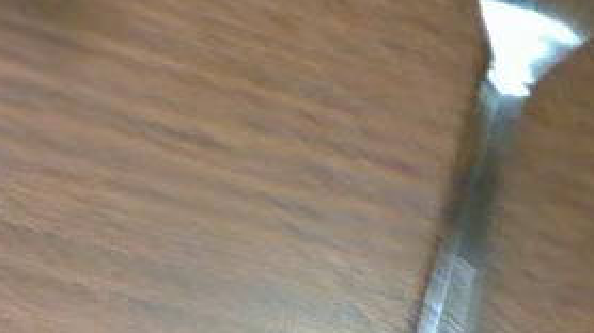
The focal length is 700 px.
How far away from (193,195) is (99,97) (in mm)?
28

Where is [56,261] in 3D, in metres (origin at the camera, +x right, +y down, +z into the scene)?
(-0.051, 0.020, 0.158)

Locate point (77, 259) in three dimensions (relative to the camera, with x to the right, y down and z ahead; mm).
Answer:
(-46, 20, 158)

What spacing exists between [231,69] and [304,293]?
0.053 m

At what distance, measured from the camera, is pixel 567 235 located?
0.161 m

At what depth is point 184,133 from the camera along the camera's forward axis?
0.153 m

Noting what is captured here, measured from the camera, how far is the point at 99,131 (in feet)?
0.498

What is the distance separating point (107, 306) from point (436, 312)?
0.075 m

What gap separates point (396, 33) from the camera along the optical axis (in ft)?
0.490

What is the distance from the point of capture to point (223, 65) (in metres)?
0.150

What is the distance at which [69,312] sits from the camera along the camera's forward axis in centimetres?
16.0

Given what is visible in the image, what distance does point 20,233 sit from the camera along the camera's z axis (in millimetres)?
156

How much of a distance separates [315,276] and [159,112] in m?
0.050

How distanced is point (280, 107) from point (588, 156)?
73 millimetres

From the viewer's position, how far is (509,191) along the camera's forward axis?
0.158m

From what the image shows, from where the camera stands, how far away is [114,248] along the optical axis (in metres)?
0.158

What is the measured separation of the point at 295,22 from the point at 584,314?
0.100 meters

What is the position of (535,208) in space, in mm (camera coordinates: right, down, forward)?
(57, 10, 160)
